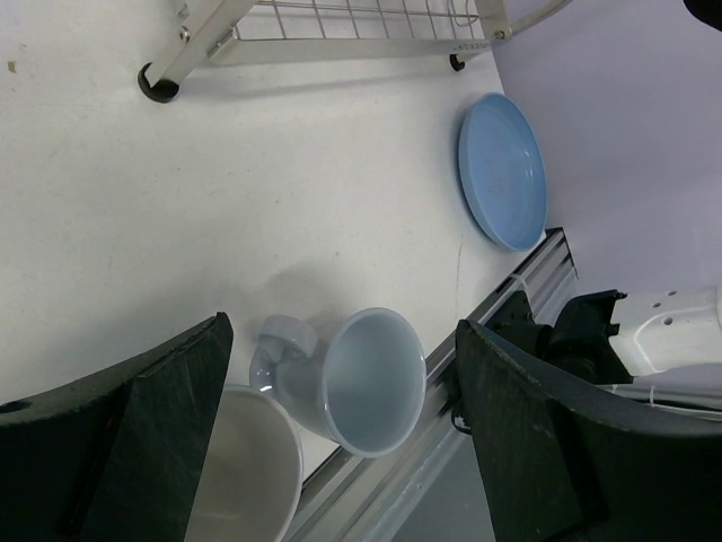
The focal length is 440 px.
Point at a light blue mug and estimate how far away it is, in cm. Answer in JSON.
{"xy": [367, 378], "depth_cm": 30.6}
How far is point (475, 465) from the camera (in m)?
0.479
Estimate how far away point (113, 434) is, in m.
0.080
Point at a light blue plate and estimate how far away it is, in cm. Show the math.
Position in the image: (502, 171)
Edge pixels: (482, 97), (521, 251)
Span in the image = √((521 − 482)² + (251 − 97)²) = 159 px
Actual span ≈ 19.5 cm
Distance = focal length × actual span / span in the image = 440 × 19.5 / 159 = 54.0 cm
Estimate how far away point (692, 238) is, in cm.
59.8
